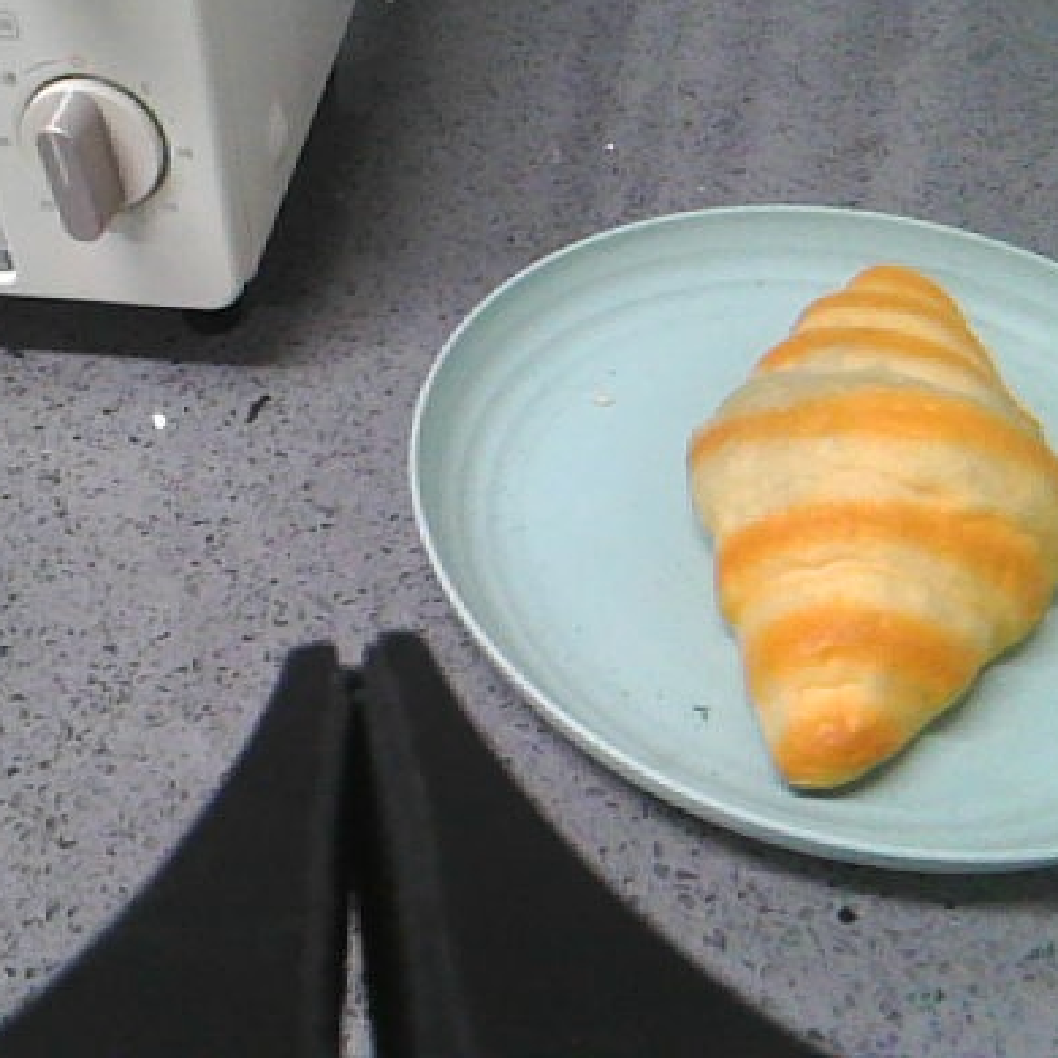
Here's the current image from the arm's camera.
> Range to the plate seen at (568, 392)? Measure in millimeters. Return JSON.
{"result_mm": 360}
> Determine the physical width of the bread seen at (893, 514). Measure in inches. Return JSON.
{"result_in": 3.1}
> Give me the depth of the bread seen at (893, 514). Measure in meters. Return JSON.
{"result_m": 0.271}
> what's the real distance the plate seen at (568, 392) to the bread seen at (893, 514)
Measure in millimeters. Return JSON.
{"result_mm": 106}
